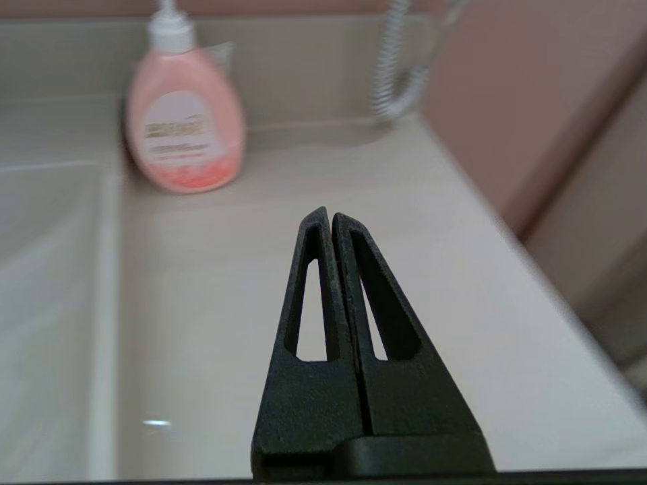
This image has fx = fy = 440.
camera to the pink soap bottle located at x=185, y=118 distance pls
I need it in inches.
Approx. 15.3 in
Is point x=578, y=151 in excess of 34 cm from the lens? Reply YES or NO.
YES
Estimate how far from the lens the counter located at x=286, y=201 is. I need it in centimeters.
Approx. 46.1 cm
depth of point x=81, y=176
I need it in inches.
Approx. 15.3 in
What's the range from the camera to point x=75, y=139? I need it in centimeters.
Approx. 40.5 cm
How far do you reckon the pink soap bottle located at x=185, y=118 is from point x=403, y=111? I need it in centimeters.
Approx. 27.7 cm
